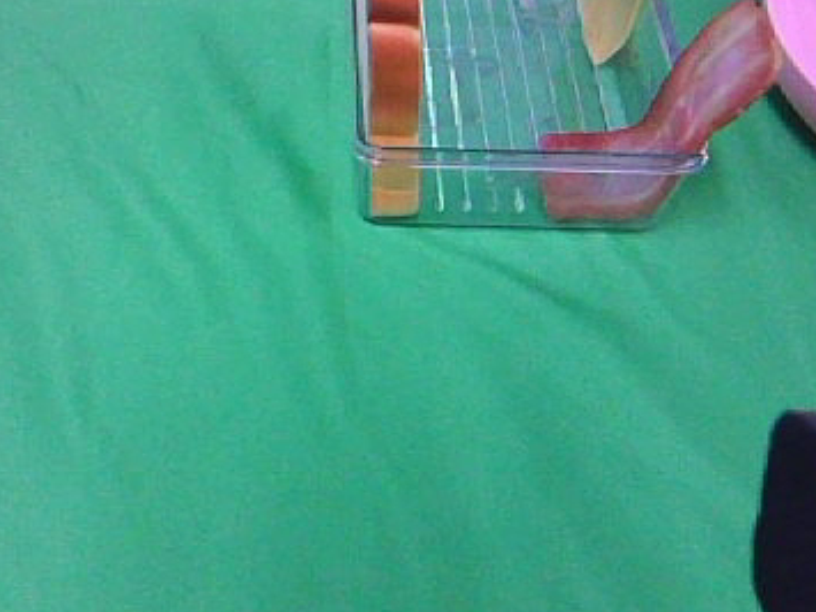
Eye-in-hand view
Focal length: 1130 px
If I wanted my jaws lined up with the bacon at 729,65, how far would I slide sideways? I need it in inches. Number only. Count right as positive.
6.3

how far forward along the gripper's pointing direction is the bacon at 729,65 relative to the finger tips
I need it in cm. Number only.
30.3

